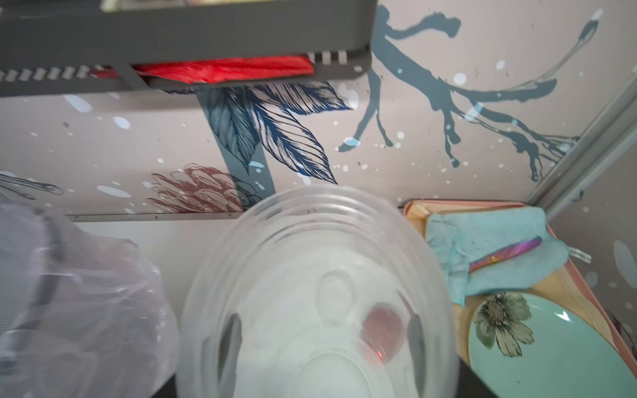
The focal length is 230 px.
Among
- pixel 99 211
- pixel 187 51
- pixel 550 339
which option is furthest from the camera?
pixel 99 211

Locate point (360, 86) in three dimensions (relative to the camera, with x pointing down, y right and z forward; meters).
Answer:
(-0.162, 0.065, 0.351)

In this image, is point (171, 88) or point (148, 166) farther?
point (148, 166)

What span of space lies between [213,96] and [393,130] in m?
0.31

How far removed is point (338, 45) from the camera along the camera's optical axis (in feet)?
0.54

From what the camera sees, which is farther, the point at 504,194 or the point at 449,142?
the point at 504,194

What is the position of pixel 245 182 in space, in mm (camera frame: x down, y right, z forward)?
(-35, -156, 497)

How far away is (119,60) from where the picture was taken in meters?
0.18

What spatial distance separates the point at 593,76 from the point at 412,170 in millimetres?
273

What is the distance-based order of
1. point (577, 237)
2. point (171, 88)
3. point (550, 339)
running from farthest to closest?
point (577, 237), point (550, 339), point (171, 88)

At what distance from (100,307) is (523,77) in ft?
1.76

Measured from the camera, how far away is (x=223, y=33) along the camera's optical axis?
0.516 feet

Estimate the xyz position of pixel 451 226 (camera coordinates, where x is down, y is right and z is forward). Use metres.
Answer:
(0.046, 0.243, 0.413)

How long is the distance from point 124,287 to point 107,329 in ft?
0.09

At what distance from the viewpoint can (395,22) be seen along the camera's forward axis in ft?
0.95

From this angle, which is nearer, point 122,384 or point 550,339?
point 122,384

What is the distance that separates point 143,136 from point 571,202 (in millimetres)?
825

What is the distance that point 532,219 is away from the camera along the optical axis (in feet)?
1.41

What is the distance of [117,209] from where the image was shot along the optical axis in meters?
0.57

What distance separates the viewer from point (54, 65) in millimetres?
182

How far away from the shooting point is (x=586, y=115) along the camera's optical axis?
359mm

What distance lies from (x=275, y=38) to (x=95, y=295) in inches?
8.18

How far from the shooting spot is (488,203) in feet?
1.56
